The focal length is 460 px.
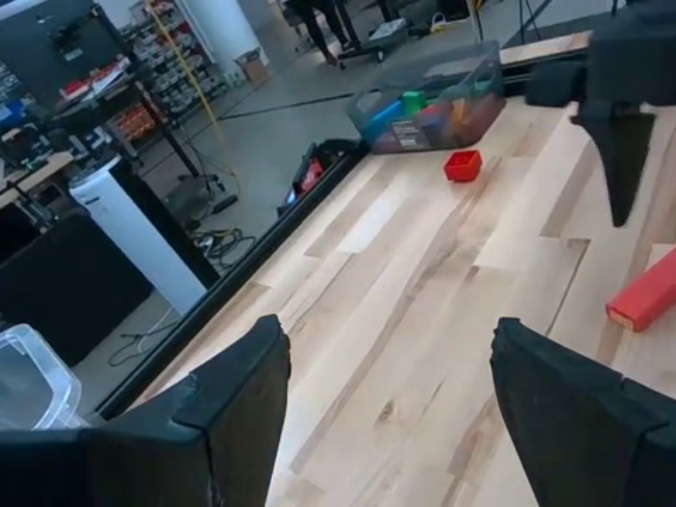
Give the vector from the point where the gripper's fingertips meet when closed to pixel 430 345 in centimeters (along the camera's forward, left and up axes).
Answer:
(24.9, -6.0, -5.3)

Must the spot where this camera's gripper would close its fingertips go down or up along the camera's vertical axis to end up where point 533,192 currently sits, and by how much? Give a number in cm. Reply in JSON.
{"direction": "up", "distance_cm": 8.1}

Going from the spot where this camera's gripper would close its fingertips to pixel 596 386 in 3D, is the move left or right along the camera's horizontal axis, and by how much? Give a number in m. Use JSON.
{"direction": "right", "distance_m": 0.027}

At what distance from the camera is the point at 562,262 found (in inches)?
14.19

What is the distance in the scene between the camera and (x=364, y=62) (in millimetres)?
4402

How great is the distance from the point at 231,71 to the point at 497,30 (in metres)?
3.241

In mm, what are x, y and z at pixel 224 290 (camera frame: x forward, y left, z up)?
(550, 135, -45)

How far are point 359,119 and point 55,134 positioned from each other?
9.734ft

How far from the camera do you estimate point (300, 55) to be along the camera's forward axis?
5.640 meters

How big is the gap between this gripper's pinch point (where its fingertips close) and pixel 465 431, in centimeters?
21.6

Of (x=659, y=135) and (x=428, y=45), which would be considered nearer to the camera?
(x=659, y=135)

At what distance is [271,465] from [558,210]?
390 millimetres

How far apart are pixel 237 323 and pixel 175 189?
341.2 centimetres

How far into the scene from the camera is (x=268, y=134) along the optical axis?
158.58 inches

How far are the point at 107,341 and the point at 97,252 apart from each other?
0.489 m

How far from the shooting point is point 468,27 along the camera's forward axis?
3.805 m

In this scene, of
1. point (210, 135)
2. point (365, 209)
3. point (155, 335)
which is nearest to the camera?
point (365, 209)

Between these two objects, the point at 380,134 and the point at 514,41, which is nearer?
the point at 380,134

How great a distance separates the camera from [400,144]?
62.8 centimetres

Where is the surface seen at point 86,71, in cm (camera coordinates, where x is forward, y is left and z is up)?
(281.6, 153.3, 111.4)

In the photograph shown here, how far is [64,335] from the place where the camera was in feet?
7.963

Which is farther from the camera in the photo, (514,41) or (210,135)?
(210,135)

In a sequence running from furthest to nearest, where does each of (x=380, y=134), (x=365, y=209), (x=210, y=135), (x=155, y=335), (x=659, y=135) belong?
(x=210, y=135) > (x=155, y=335) > (x=380, y=134) > (x=365, y=209) > (x=659, y=135)

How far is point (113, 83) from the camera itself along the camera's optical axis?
2905 mm

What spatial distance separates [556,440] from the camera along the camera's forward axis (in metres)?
0.076

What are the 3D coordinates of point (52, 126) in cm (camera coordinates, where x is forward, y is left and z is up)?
(291.2, 179.7, 80.4)

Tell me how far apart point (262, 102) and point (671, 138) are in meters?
4.885
